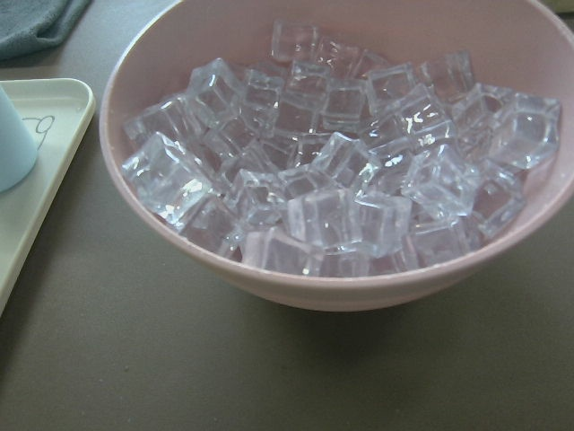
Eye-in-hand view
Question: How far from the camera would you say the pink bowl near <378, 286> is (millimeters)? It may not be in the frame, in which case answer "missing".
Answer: 120 millimetres

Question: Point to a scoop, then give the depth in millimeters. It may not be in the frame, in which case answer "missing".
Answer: missing

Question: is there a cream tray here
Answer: yes

